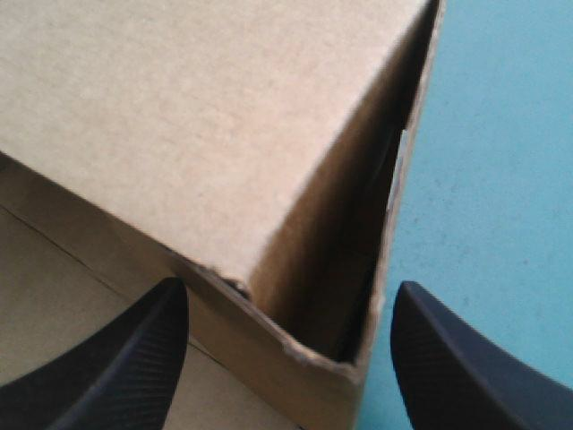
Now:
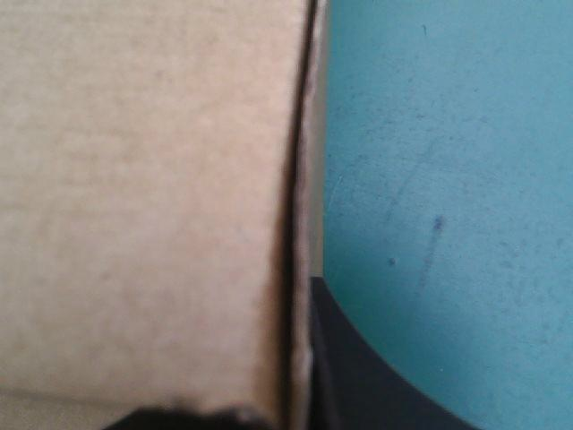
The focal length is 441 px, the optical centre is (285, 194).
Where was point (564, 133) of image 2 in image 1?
[418, 135]
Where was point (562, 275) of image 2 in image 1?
[399, 246]
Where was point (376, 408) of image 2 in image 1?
on the gripper
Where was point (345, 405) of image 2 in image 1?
on the gripper
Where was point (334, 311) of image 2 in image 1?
on the gripper
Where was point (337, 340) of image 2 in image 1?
on the gripper
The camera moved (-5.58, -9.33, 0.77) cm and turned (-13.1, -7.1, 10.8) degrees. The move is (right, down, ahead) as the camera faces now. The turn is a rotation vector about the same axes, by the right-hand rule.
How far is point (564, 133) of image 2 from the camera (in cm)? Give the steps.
Match in image 1: (418, 135)
Lens distortion: small
Without the rotation = (418, 135) rotated by (13.1, 7.1, -10.8) degrees = (466, -11)
Parallax in y = -11 - 133 = -144 px
Pixels from centre = -11 - 194 = -205 px
Depth = (focal length * move down - pixels from centre * move ahead) / parallax = (441 * (-9.33) - (-205) * 0.77) / (-144) = (-4114.53 - (-157.85)) / (-144) = -3956.68 / (-144) = 27.5 cm
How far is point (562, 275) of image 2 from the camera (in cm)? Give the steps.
Match in image 1: (399, 246)
Lens distortion: small
Without the rotation = (399, 246) rotated by (13.1, 7.1, -10.8) degrees = (459, 116)
Parallax in y = 116 - 275 = -159 px
Pixels from centre = 116 - 194 = -78 px
Depth = (focal length * move down - pixels from centre * move ahead) / parallax = (441 * (-9.33) - (-78) * 0.77) / (-159) = (-4114.53 - (-60.06)) / (-159) = -4054.47 / (-159) = 25.5 cm
